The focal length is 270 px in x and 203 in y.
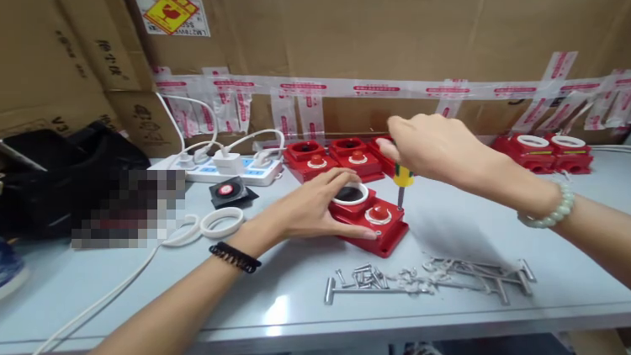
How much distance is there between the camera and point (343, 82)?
1.430 feet

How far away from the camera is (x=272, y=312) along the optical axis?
12.12 inches

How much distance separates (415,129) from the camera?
0.215 meters

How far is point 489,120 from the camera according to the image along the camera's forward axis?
483 mm

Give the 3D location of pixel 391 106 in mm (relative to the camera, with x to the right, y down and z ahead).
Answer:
(146, -179, 473)

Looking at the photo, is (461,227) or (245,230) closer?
(245,230)

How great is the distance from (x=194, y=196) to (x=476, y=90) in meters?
0.569

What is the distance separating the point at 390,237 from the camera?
0.341 meters

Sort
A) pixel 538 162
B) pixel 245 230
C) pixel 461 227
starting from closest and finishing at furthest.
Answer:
1. pixel 245 230
2. pixel 461 227
3. pixel 538 162

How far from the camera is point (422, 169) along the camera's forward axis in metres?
0.212

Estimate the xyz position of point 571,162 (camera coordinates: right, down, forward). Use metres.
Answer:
(0.488, -0.032, 0.440)

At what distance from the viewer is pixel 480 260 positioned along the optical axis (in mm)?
314

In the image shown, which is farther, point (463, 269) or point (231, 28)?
point (231, 28)

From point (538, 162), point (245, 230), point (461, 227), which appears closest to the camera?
point (245, 230)

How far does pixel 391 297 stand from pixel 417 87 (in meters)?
0.402

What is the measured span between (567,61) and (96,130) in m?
0.821

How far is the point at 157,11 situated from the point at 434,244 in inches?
23.88

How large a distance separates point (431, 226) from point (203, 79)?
50.4 centimetres

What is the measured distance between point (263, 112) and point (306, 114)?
0.084 m

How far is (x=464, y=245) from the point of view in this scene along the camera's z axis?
13.13 inches

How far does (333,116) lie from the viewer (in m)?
0.497

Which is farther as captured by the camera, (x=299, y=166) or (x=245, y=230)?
(x=299, y=166)

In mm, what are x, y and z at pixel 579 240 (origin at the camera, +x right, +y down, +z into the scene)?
(174, 56, 163)
